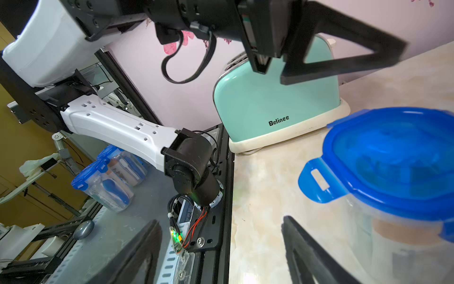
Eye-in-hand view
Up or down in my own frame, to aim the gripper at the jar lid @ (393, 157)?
Up
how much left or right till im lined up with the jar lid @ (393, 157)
Right 11.6 centimeters
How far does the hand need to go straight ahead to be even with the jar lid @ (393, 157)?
2.9 centimeters
